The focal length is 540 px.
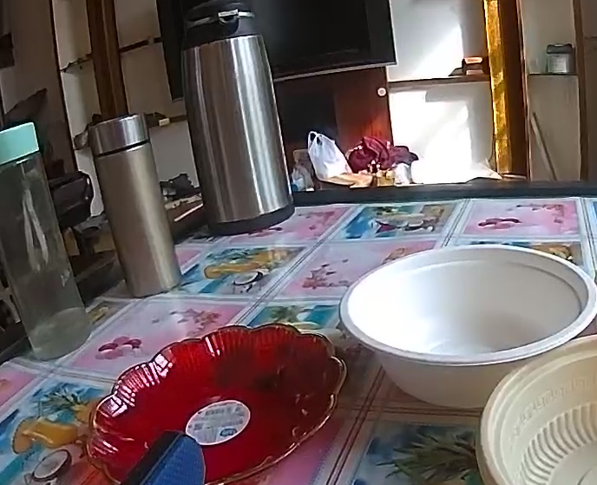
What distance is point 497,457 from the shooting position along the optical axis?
0.590 feet

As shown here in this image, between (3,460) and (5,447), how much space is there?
0.017m

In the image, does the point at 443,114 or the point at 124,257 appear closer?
the point at 124,257

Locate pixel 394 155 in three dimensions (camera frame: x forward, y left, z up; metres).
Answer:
(2.471, -0.442, 0.411)

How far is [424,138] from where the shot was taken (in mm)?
2490

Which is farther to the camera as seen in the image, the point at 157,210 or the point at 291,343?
the point at 157,210

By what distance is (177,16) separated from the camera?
102.72 inches

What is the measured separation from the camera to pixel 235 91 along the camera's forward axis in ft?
2.186

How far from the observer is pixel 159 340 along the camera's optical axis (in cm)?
44.9

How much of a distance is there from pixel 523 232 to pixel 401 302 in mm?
248

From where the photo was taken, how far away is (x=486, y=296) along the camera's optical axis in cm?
34.5

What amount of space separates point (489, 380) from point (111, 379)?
11.56 inches

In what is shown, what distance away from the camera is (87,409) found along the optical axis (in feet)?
1.184

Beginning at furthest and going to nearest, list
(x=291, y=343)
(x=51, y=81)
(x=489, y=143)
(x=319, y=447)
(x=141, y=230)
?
(x=51, y=81) → (x=489, y=143) → (x=141, y=230) → (x=291, y=343) → (x=319, y=447)

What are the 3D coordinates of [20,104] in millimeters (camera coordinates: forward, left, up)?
(3314, 2000, 966)

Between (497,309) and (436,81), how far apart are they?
2205 mm

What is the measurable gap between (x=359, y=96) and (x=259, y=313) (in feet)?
7.247

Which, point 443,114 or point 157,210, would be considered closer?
point 157,210

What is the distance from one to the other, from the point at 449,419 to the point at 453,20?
232.9 centimetres

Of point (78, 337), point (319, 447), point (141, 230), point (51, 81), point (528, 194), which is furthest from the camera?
point (51, 81)

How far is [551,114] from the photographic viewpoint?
210.9 cm

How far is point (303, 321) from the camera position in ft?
1.392

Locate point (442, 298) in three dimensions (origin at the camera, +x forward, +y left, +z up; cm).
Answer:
(35.2, -9.7, -3.8)
